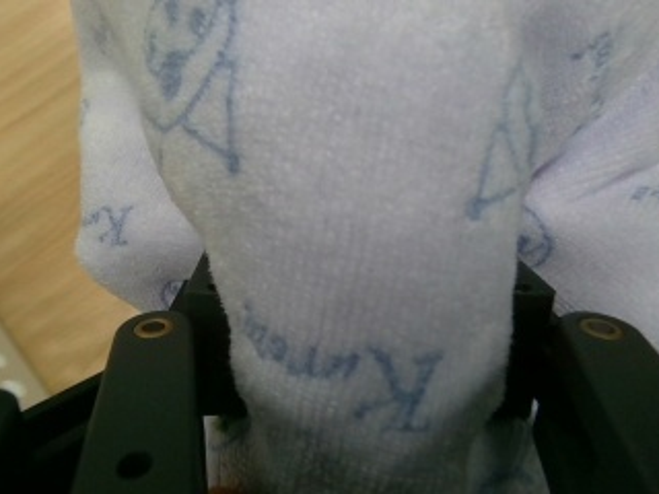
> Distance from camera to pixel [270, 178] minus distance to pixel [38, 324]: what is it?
Estimated -141 mm.
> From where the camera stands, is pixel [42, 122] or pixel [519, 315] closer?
Closer: pixel [519, 315]
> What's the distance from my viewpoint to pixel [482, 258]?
It's 61 mm away.
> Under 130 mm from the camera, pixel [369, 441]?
Yep.
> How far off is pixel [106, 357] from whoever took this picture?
Roughly 194 mm.
